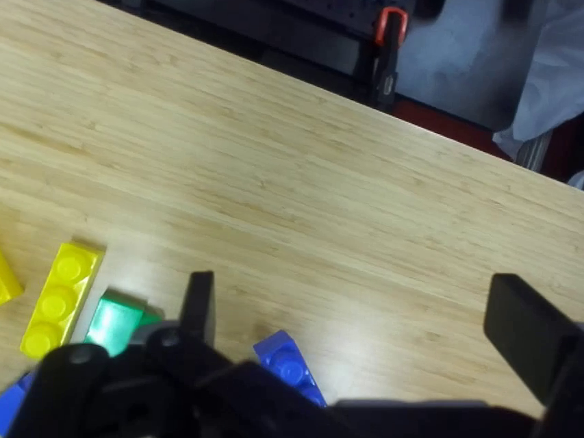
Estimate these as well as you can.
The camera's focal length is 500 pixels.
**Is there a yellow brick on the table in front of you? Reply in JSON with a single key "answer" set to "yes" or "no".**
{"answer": "yes"}

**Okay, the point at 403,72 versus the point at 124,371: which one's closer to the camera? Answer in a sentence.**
The point at 124,371 is closest.

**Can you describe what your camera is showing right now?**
I see a light wooden tabletop with a few toy building bricks in the lower left and bottom of the view, and parts of a black gripper along the bottom and right edges. Beyond the table's far edge there are dark surfaces, a black object with a red-orange part, and some pale crumpled material.

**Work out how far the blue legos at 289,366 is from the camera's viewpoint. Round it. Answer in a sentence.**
It's 15 inches away.

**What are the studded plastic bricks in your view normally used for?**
Building toy structures

